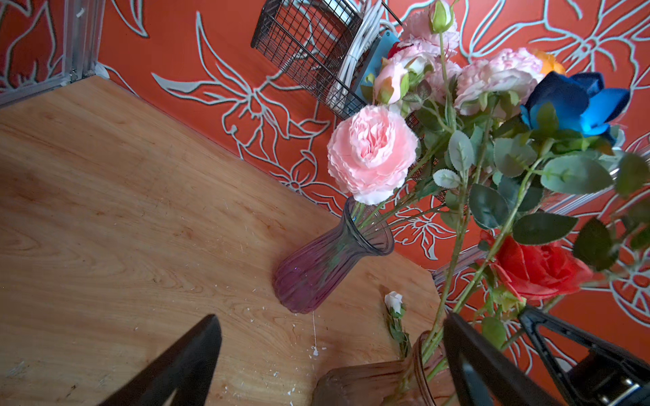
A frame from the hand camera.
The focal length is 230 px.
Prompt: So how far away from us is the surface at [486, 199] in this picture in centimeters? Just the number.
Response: 21.9

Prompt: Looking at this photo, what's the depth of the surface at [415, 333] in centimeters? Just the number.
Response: 62.1

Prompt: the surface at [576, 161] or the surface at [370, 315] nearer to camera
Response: surface at [576, 161]

